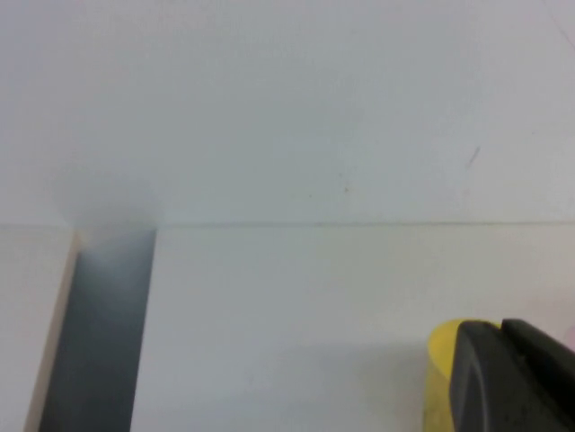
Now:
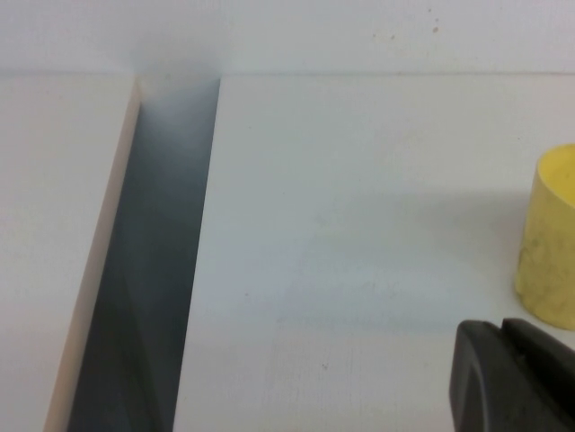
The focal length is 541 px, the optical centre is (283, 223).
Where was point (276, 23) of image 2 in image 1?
[207, 182]
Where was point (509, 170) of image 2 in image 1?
[415, 319]
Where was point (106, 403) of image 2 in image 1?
out of view
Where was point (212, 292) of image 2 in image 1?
out of view
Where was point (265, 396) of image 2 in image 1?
out of view
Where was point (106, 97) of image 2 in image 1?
[45, 252]
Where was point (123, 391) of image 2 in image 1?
out of view
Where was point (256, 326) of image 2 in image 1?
out of view
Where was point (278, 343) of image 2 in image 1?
out of view
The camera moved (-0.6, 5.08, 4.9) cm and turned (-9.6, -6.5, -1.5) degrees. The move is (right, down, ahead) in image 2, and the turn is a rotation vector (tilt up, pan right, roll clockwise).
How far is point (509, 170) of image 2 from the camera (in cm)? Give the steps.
Same point in image 1: (415, 319)
Lens distortion: small
Without the rotation = (415, 319) rotated by (9.6, 6.5, 1.5) degrees = (478, 233)
Shift in y = 233 - 170 = 63 px
Pixels from centre = 233 - 223 = 10 px
Depth = (focal length * move down - pixels from centre * move ahead) / shift = (541 * 5.08 - 10 * 4.9) / 63 = (2748.28 - 49) / 63 = 2699.28 / 63 = 42.8 cm
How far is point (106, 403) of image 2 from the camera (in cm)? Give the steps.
Same point in image 1: out of view, so can't triangulate
Depth by eye ≈ 74.3 cm
